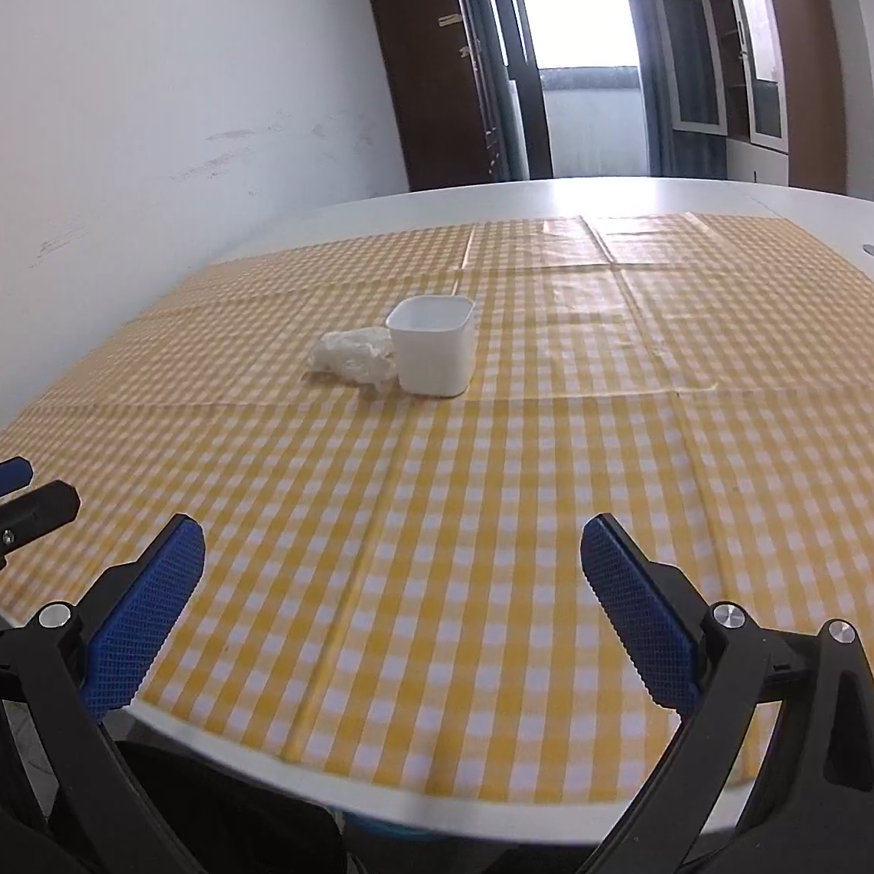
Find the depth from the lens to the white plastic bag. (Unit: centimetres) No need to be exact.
40
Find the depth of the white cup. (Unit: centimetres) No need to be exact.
33
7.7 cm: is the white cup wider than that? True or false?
False
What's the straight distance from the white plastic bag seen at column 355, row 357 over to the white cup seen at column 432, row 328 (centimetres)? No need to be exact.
9
